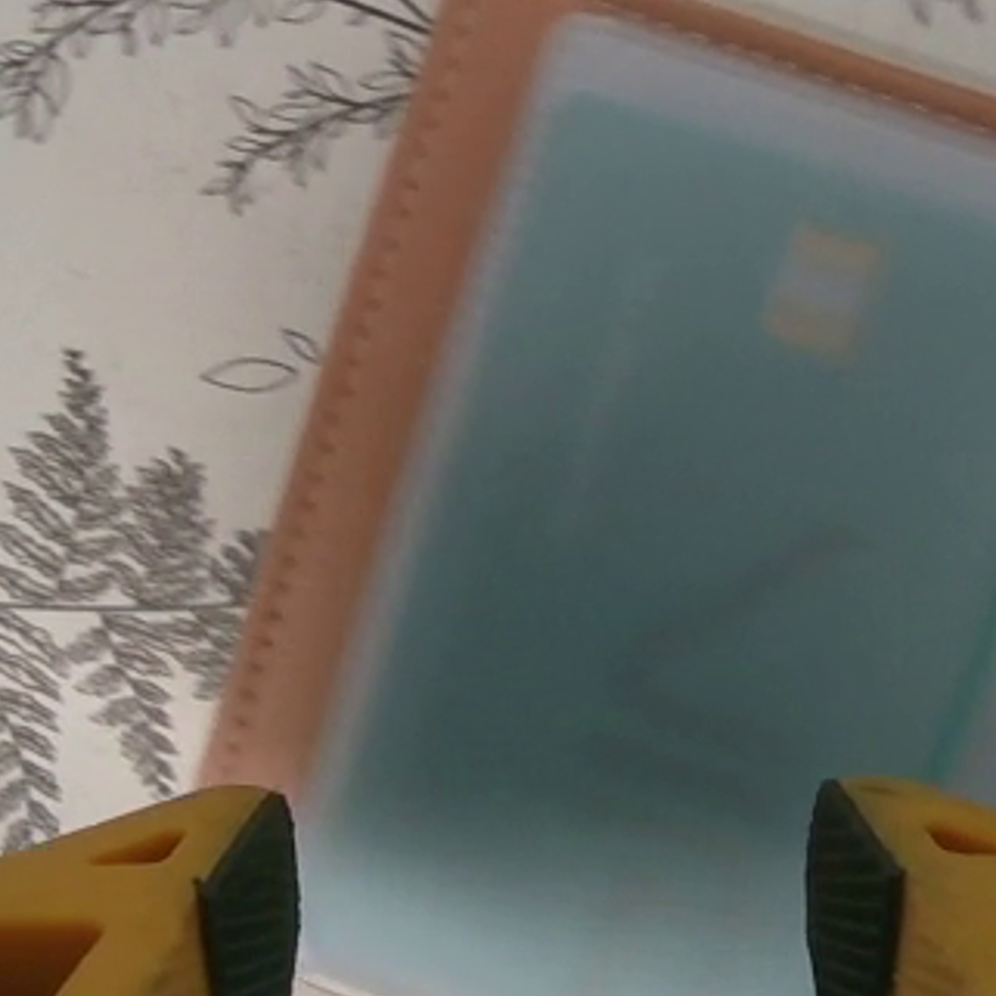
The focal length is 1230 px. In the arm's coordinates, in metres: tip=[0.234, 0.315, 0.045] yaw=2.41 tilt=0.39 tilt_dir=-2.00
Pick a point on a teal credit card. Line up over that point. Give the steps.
Teal credit card: at (780, 355)
Spot straight below the gripper: (584, 727)
Gap right in the picture ≈ 0.018 m
Gap up in the picture ≈ 0.037 m
Picture right, in the arm's axes = (cos(yaw), sin(yaw)) = (cos(2.41), sin(2.41)) = (-0.744, 0.668)
Picture up, in the arm's axes = (-sin(yaw), cos(yaw)) = (-0.668, -0.744)
Move = gap right × picture right + gap up × picture up = 0.018 × (-0.744, 0.668) + 0.037 × (-0.668, -0.744) = (-0.038, -0.016) m
Target = tip + move = (0.234, 0.315) + (-0.038, -0.016) = (0.196, 0.299) m
Distance to move = √((-0.038)² + (-0.016)²) = 0.041 m
Lined up already (within 0.02 m)? 0.041 ≥ 0.02, so no
